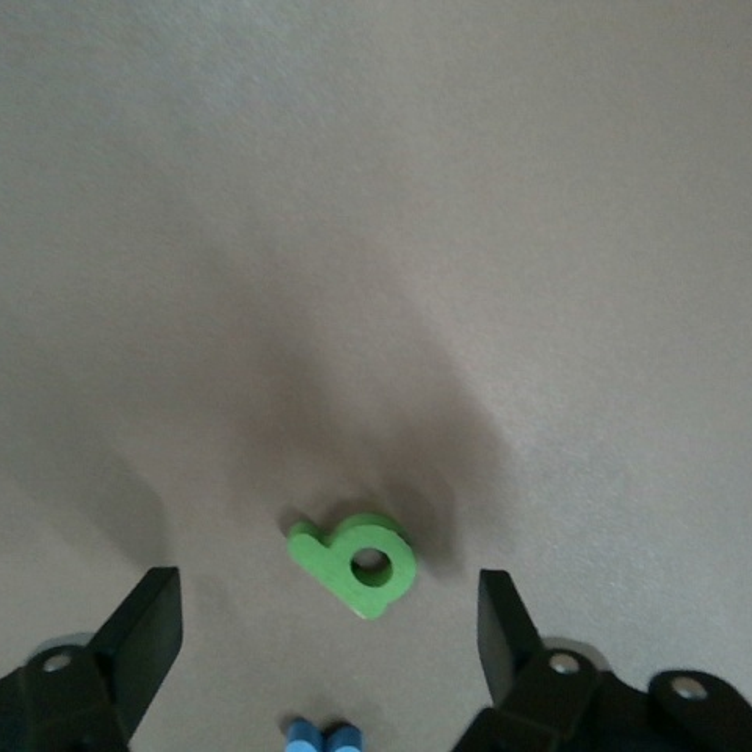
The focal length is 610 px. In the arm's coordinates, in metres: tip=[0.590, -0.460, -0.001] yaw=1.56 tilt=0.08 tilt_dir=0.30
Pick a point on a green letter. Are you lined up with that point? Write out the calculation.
Green letter: pixel (357, 561)
Where the gripper would land: (329, 604)
Error right in the image ≈ 0.008 m
Error up in the image ≈ 0.014 m
Image right, in the arm's axes = (cos(yaw), sin(yaw)) = (cos(1.56), sin(1.56)) = (0.011, 1.000)
Image up, in the arm's axes = (-sin(yaw), cos(yaw)) = (-1.000, 0.011)
Move = error right · image right + error up · image up = 0.008 · (0.011, 1.000) + 0.014 · (-1.000, 0.011) = (-0.014, 0.008) m
New position = tip + move = (0.590, -0.460) + (-0.014, 0.008) = (0.576, -0.452) m
Distance to move = √((-0.014)² + 0.008²) = 0.016 m
Lined up (within 0.02 m)? 0.016 < 0.02, so yes
